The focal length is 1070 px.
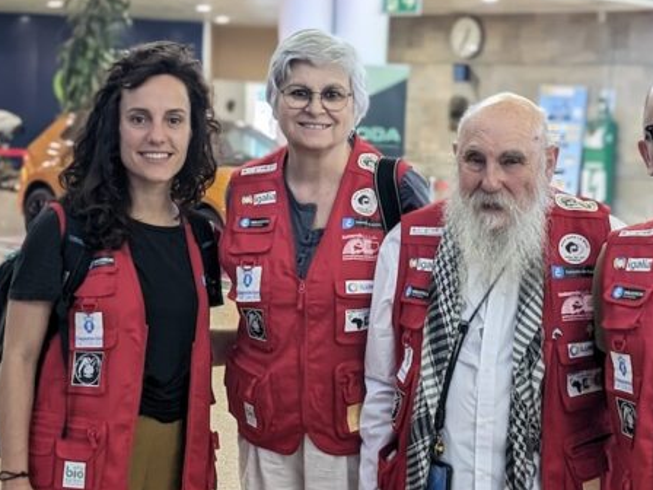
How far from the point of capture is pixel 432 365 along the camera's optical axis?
2.41 meters

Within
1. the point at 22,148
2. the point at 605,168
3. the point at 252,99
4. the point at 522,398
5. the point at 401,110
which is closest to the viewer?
the point at 522,398

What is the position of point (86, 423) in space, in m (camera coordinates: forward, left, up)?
(2.48, 0.54, -0.40)

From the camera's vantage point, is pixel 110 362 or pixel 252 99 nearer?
pixel 110 362

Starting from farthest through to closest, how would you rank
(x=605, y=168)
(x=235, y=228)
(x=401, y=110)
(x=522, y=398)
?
(x=605, y=168) > (x=401, y=110) > (x=235, y=228) > (x=522, y=398)

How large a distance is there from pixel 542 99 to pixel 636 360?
1581cm

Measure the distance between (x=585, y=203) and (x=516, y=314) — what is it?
1.19 ft

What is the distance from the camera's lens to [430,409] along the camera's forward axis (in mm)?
2398

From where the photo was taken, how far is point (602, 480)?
248 cm

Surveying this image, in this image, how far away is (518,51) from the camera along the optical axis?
1788 centimetres

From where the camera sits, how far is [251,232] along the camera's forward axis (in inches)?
110

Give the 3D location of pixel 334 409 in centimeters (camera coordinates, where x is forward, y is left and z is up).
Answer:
(272, -2, -41)

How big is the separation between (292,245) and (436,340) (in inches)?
20.6

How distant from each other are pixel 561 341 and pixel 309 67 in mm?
943

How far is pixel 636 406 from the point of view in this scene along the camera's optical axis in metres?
2.25

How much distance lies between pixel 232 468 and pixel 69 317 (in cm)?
278

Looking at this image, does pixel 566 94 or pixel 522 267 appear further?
pixel 566 94

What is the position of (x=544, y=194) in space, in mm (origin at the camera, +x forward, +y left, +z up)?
(2475, -508, 117)

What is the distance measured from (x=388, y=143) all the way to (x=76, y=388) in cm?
841

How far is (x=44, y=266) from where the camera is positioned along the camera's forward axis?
7.94 feet

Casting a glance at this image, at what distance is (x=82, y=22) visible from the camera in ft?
44.5

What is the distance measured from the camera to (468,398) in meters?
2.38

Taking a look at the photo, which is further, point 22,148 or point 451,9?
point 451,9
